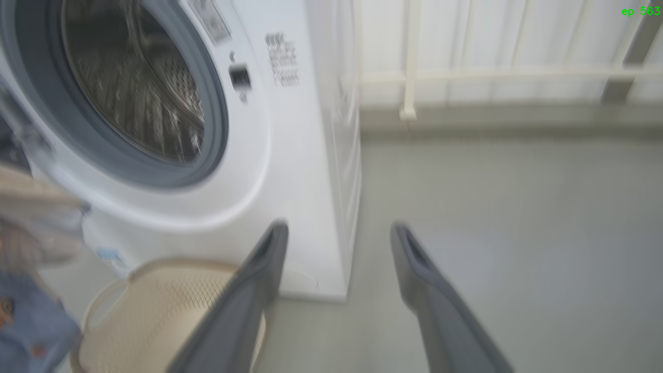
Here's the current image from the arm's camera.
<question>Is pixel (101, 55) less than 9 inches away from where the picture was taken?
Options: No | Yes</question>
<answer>No</answer>
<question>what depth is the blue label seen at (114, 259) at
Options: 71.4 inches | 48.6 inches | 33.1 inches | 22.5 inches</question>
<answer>22.5 inches</answer>
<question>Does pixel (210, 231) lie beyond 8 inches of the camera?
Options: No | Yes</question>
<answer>Yes</answer>
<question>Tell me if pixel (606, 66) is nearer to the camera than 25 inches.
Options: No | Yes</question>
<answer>No</answer>
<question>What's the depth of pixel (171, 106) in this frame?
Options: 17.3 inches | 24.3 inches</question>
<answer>24.3 inches</answer>
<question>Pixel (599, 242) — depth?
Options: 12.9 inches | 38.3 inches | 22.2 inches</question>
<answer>22.2 inches</answer>
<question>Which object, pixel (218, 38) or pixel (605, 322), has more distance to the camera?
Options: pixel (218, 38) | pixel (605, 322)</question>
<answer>pixel (605, 322)</answer>
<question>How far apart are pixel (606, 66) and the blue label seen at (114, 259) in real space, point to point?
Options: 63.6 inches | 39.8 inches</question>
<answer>63.6 inches</answer>
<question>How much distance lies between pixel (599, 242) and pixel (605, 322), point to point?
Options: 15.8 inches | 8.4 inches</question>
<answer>8.4 inches</answer>
